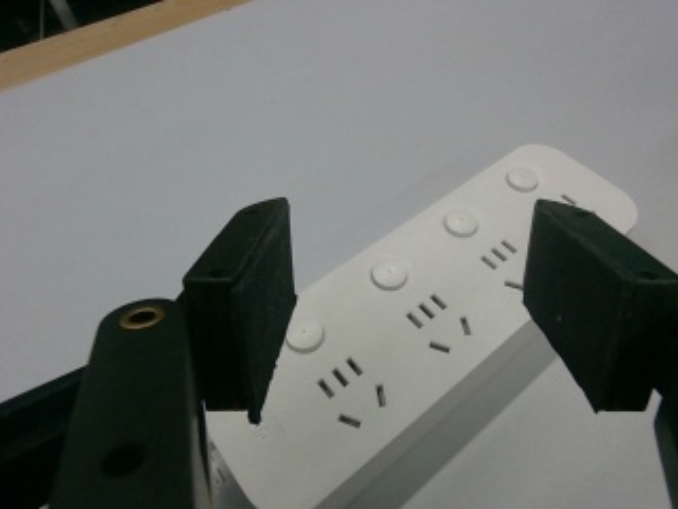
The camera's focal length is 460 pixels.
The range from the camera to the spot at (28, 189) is 11.2 in.
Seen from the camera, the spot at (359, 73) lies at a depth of 13.1 in.
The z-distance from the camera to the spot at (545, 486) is 6.4 in.
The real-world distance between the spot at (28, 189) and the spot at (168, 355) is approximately 10.8 in.
